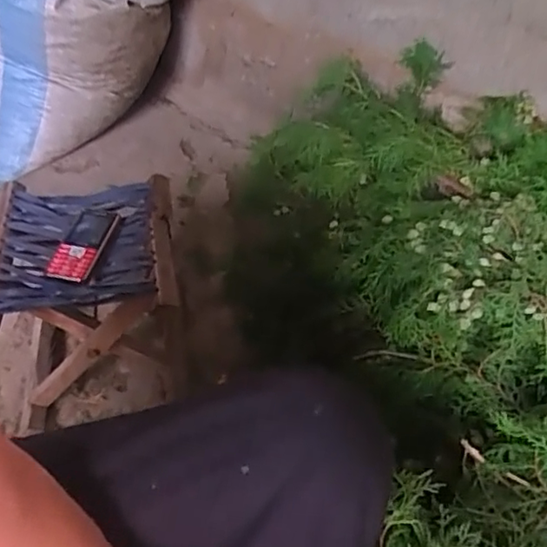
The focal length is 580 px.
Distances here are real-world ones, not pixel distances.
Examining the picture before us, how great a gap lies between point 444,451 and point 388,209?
33.8 centimetres

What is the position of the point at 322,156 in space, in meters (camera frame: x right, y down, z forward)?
(0.076, -0.182, 0.901)

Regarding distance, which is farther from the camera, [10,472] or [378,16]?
[378,16]

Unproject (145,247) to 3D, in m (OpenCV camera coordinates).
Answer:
(-0.164, -0.033, 0.741)

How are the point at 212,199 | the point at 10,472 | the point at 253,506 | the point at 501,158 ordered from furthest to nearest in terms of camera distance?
the point at 212,199, the point at 501,158, the point at 253,506, the point at 10,472

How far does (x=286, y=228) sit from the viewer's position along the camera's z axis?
1.114 m

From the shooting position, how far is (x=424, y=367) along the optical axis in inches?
30.04

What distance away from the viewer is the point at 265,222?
1.136 metres

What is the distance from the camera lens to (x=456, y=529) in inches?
18.65

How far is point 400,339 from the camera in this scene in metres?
0.743

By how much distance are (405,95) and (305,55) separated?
10.42 inches

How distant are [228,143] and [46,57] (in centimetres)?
42.0

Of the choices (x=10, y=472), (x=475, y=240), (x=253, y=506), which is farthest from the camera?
(x=475, y=240)

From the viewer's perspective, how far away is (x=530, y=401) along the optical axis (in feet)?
2.163

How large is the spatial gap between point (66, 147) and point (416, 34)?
72.2 cm

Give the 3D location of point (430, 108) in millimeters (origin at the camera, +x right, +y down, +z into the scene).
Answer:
(288, -304, 1064)

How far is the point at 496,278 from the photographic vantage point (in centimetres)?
70.8

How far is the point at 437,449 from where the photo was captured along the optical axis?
74.7 cm

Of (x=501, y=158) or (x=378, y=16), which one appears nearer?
(x=501, y=158)

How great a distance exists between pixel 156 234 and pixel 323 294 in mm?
263

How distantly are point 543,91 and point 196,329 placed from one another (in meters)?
0.700

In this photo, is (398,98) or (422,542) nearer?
(422,542)

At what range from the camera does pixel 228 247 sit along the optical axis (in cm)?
108.1
